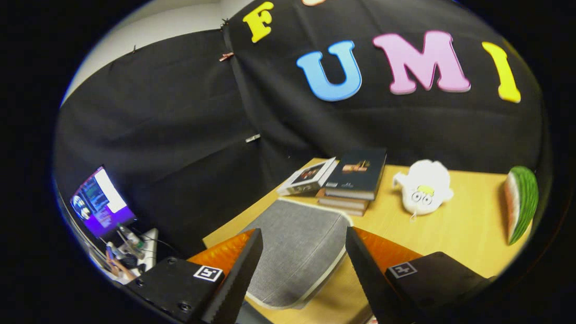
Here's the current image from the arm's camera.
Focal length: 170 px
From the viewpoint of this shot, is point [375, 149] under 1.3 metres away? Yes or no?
Yes
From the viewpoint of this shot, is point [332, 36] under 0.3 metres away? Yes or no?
No
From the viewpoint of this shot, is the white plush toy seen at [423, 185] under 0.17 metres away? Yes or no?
No
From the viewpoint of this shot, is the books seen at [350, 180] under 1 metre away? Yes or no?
Yes
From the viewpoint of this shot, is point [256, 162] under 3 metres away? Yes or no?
Yes
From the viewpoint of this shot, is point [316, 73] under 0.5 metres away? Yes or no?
No
